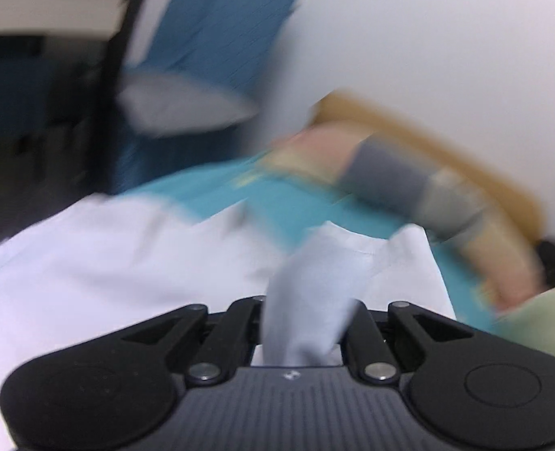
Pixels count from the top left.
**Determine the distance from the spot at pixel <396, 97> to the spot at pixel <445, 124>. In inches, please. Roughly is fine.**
It comes to 7 inches.

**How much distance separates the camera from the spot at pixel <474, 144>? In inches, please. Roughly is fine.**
Approximately 31 inches.

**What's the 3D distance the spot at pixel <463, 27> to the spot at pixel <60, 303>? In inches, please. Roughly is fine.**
That's roughly 46 inches.

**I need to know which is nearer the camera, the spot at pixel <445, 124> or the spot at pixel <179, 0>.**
It's the spot at pixel <445, 124>.

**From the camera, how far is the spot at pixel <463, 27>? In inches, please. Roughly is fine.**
The depth is 27 inches.

